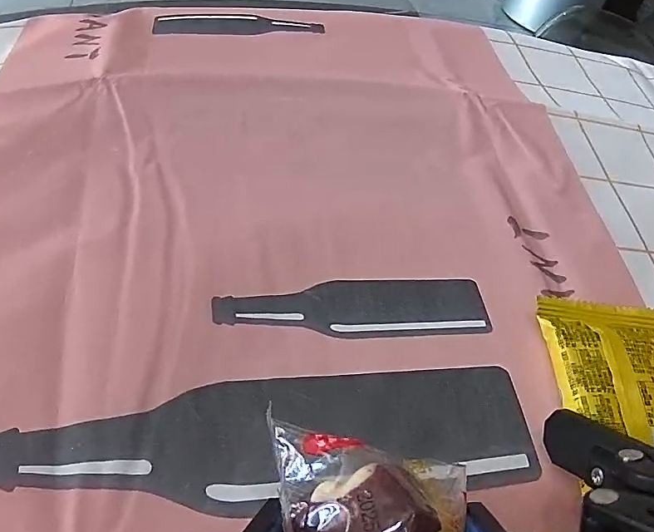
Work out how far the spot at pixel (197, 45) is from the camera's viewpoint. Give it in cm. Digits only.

31.8

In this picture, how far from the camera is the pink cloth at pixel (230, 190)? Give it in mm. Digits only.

244

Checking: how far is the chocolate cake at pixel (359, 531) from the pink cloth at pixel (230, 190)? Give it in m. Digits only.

0.155

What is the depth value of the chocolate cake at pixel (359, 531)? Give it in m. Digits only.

0.124

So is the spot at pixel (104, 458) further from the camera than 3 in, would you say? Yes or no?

Yes

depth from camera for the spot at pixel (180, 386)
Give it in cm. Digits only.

18.3

